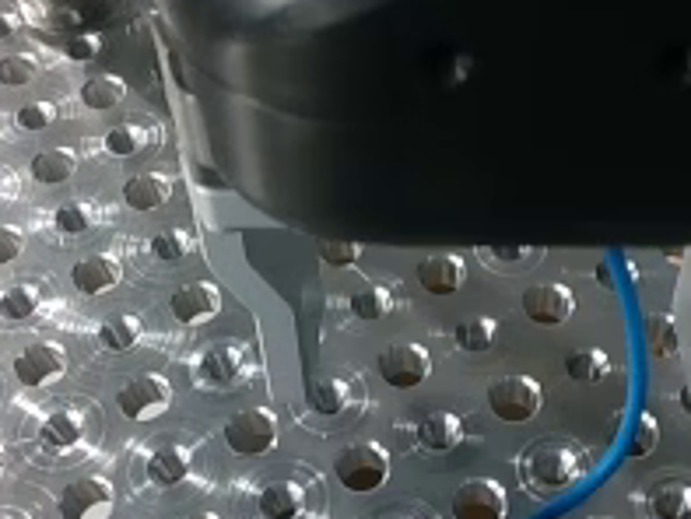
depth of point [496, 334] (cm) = 19
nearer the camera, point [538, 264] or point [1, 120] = point [538, 264]
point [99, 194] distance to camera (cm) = 21
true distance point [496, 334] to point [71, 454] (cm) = 7
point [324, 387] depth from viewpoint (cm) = 18
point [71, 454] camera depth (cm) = 18
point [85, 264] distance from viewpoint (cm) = 20
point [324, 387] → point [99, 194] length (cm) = 6
